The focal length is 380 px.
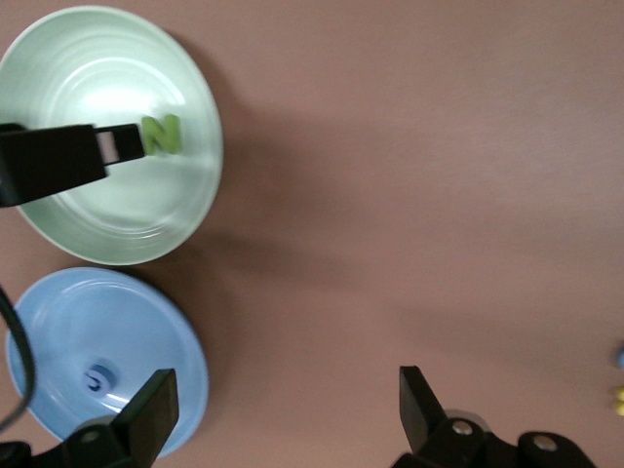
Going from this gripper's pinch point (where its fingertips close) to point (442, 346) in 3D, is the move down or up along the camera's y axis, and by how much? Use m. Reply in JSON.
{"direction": "down", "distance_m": 0.033}

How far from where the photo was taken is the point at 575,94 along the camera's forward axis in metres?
0.260

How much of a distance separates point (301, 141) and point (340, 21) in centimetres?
8.9

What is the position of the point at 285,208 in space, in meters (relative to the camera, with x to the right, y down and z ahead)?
(-0.024, -0.022, 0.307)

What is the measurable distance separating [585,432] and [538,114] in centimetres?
26.4

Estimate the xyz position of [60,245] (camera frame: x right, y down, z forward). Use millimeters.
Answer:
(-207, 8, 306)

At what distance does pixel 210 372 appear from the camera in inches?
13.85

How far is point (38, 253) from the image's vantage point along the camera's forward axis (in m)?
0.351

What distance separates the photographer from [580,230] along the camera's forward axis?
0.279m

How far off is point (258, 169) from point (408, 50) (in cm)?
14.1

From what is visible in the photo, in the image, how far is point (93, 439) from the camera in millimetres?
101

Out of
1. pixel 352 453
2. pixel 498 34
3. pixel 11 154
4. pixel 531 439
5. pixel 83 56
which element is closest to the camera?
pixel 531 439

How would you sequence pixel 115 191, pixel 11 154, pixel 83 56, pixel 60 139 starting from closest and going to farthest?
pixel 11 154
pixel 60 139
pixel 83 56
pixel 115 191

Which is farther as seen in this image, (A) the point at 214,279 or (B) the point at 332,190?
(A) the point at 214,279

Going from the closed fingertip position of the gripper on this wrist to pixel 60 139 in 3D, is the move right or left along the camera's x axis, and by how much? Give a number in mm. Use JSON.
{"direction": "left", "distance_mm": 127}

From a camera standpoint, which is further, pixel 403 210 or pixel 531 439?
pixel 403 210

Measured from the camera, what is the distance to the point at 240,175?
306 millimetres

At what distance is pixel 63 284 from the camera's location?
0.333 meters

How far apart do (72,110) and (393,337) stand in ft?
1.064

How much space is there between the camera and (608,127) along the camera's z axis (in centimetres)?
26.2

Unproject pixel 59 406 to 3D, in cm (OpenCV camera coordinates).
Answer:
(-24.7, 16.6, 36.3)

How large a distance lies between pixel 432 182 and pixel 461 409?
0.198 m

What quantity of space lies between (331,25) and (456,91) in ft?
0.336

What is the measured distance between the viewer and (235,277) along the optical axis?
1.073 feet

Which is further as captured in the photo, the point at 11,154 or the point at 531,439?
the point at 11,154

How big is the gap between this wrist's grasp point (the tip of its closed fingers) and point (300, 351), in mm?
175

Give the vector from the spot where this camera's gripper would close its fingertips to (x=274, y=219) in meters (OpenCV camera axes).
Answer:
(-0.022, -0.073, 0.147)
